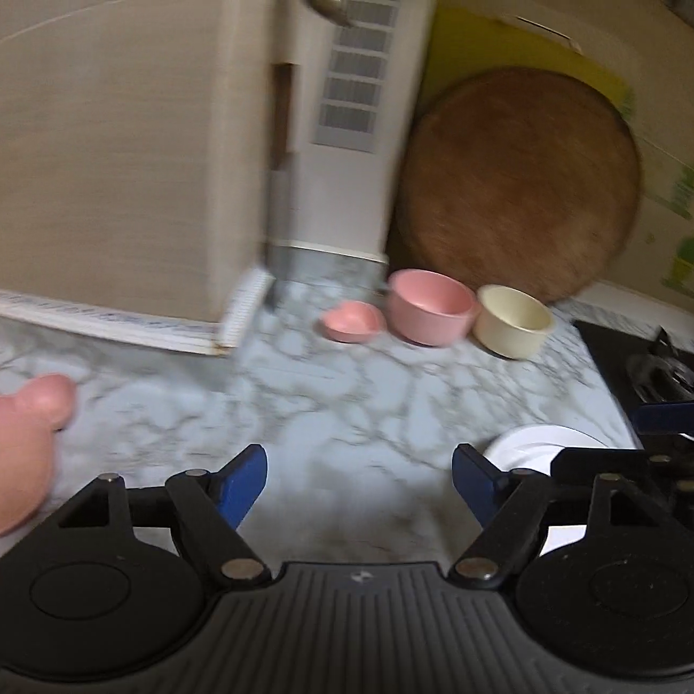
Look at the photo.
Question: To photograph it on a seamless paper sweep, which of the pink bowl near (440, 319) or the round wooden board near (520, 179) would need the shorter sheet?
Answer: the pink bowl

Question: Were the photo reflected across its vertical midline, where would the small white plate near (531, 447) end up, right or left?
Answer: left

